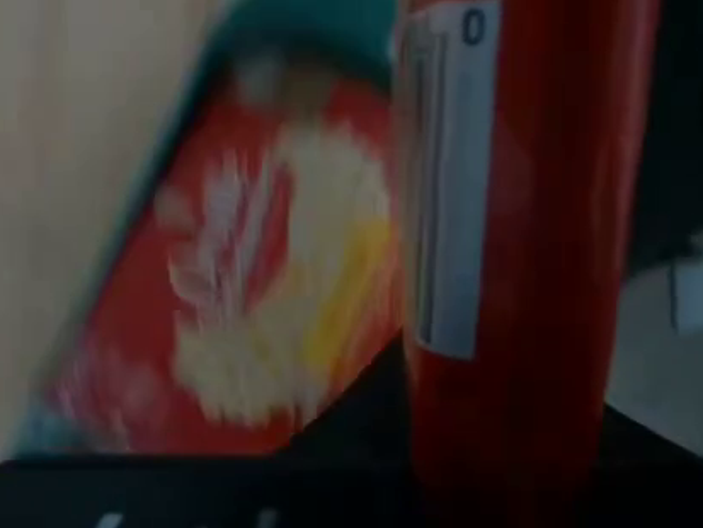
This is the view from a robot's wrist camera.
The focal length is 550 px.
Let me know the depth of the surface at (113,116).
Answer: 0.270m.
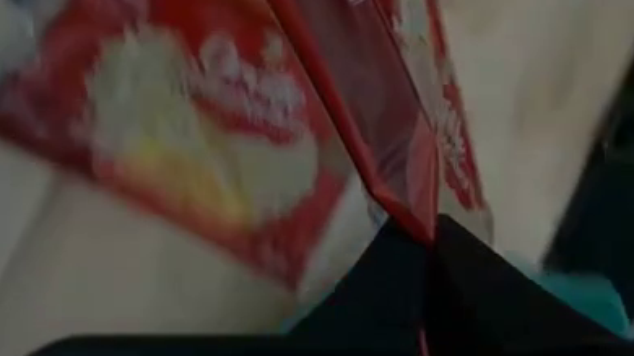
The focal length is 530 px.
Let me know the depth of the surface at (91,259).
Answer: 0.247m.
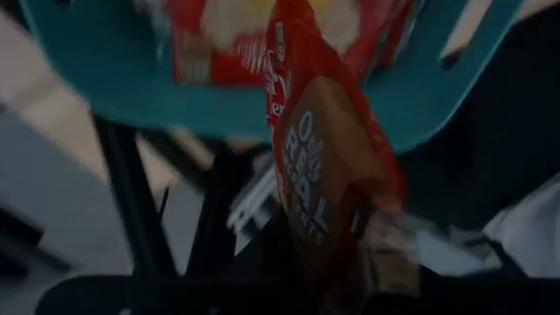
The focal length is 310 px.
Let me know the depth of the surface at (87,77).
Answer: 0.213m.
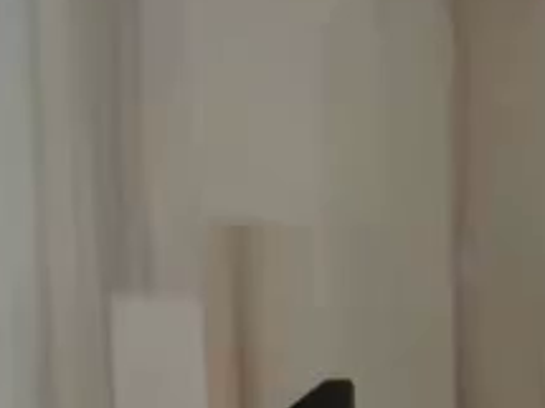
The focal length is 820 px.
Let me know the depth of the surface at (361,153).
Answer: 0.254m.
